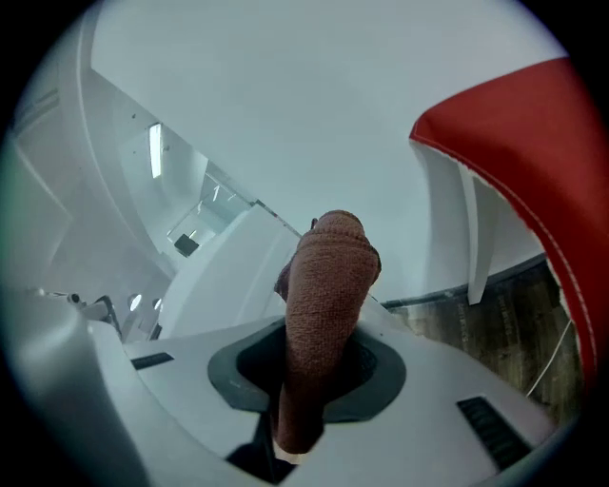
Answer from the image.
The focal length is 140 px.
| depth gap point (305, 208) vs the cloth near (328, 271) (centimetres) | 29.7 |
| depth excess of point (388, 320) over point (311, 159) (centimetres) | 10.1 |
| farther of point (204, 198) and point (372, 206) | point (204, 198) |
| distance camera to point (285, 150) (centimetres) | 26.9 |
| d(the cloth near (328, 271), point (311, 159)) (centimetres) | 27.3 |
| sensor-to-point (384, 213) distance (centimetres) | 31.7 |
